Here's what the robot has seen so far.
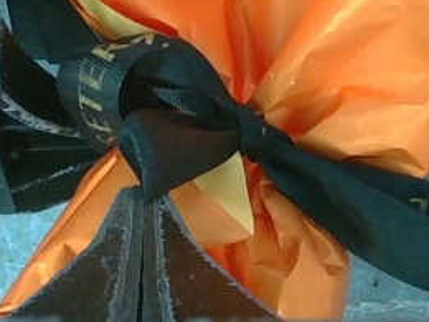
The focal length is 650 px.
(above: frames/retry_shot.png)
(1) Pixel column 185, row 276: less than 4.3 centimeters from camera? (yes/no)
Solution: no
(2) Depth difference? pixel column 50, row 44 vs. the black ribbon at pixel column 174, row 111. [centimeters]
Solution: 6.0
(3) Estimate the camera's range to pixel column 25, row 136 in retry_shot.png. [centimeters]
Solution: 21.2
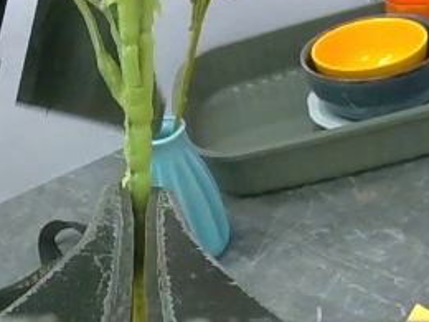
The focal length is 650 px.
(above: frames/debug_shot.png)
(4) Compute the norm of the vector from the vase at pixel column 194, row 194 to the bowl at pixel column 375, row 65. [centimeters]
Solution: 23.8
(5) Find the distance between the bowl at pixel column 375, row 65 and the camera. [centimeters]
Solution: 63.4
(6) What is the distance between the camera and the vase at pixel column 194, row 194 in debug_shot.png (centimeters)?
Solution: 52.1
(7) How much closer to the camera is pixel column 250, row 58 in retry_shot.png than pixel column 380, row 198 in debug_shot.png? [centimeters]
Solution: 36.5
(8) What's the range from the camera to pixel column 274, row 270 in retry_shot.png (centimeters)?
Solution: 18.7
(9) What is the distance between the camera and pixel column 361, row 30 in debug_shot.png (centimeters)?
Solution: 67.8
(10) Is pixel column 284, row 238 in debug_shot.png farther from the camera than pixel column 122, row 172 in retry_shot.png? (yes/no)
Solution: yes
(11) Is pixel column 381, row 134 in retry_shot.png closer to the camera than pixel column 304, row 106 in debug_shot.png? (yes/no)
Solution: yes
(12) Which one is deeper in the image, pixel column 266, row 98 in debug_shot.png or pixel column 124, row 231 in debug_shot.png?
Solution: pixel column 266, row 98 in debug_shot.png
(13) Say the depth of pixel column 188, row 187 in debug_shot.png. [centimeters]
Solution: 51.8
